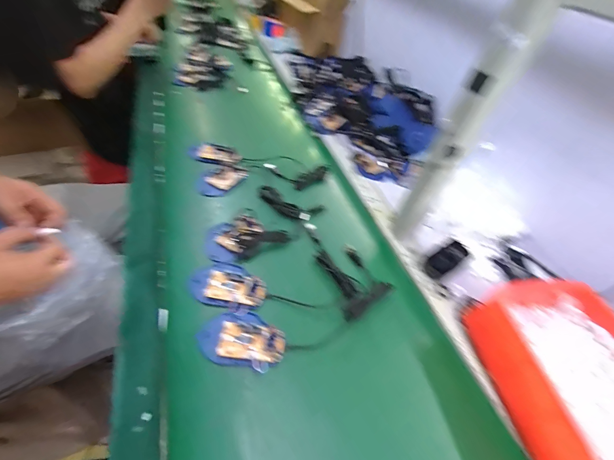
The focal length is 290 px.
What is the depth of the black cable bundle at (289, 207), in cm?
57.3
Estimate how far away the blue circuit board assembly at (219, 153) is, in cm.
65.0
